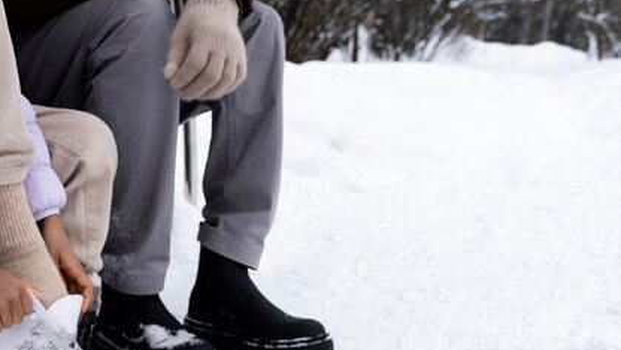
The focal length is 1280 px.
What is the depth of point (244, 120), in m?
2.144
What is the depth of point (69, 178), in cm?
186.1
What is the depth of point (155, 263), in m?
2.028
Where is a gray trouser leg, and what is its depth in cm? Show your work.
Pixel: (247, 147)
Endpoints: (229, 258), (264, 6)
Apparent size = sqrt((264 - 229)^2 + (258 - 6)^2) = 254 px
Real size: about 42.4 cm
Depth = focal length * real size / apparent size = 1280 * 42.4 / 254 = 213.7 cm
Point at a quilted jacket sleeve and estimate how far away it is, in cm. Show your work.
Pixel: (41, 172)
Endpoints: (23, 96), (48, 216)
Apparent size = sqrt((48 - 23)^2 + (216 - 96)^2) = 123 px
Real size: about 17.0 cm
Depth = focal length * real size / apparent size = 1280 * 17.0 / 123 = 176.9 cm
